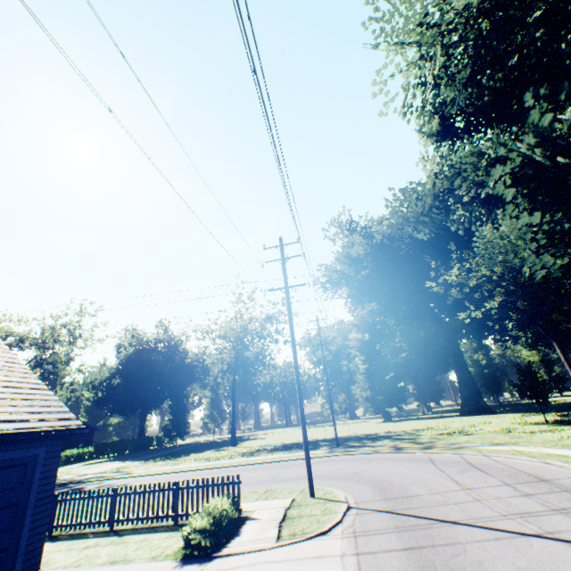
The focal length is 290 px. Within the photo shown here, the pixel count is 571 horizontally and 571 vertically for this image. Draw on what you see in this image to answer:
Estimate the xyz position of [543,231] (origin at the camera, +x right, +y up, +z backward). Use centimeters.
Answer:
(1525, 319, -1686)

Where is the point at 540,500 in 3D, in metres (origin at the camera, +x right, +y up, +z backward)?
(7.37, -6.23, -8.26)

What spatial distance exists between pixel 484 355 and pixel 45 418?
310 ft

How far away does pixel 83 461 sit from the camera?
147 feet

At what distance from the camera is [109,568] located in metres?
7.32

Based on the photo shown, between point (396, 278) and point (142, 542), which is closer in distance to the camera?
point (142, 542)

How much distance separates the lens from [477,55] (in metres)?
15.3

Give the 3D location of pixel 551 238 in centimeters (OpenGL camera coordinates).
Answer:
(1560, 274, -1672)

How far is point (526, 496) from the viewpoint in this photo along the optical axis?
28.6ft

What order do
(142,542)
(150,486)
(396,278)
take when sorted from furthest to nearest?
1. (396,278)
2. (150,486)
3. (142,542)

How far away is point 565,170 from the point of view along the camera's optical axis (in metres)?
13.1

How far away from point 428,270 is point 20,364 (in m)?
40.8

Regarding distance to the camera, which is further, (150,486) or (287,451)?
(287,451)

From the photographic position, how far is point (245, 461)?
22500 millimetres

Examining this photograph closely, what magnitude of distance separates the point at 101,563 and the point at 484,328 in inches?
1979

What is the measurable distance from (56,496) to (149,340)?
49.2m

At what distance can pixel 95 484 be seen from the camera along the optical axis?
21.3 meters

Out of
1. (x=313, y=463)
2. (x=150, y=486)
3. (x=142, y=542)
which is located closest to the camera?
(x=142, y=542)

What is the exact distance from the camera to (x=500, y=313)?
26484mm

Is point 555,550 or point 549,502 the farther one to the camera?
point 549,502

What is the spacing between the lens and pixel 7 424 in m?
7.61

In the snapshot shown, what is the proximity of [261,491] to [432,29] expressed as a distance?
26015 millimetres

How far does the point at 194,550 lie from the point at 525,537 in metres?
7.81
